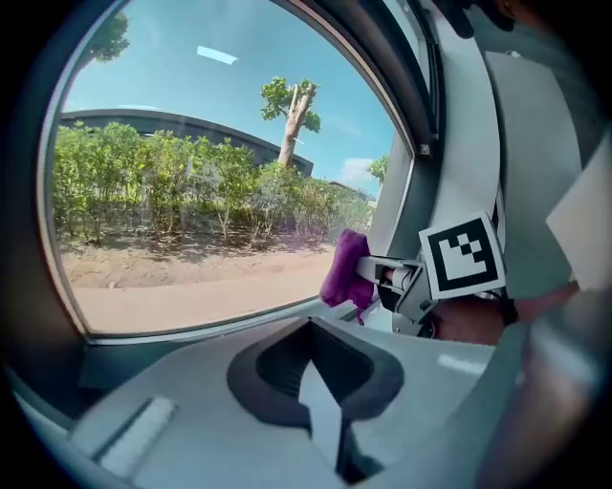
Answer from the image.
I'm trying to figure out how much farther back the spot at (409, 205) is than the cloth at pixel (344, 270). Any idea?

29.7cm

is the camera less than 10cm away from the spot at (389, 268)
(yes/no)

no

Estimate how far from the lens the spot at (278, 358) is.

6.9cm

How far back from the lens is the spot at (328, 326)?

9.0cm

